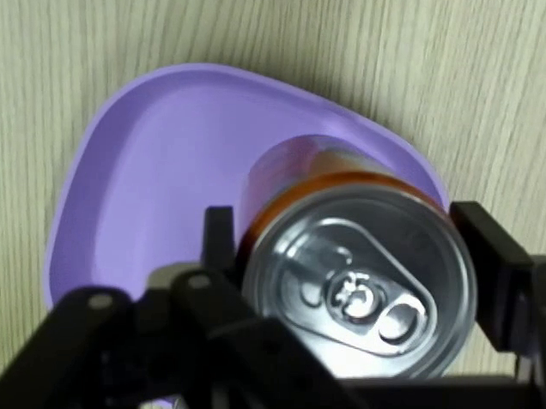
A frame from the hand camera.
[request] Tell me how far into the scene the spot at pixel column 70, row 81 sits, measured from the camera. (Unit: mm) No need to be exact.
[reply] 307
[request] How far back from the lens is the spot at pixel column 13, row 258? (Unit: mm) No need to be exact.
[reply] 345
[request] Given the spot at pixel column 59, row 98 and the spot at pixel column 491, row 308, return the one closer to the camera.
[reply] spot at pixel column 491, row 308
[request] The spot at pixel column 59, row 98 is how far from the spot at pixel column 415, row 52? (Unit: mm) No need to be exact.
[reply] 177
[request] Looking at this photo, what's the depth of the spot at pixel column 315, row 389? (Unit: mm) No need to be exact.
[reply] 84
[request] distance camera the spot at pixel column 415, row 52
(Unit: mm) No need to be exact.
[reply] 295
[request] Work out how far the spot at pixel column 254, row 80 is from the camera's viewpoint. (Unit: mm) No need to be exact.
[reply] 272
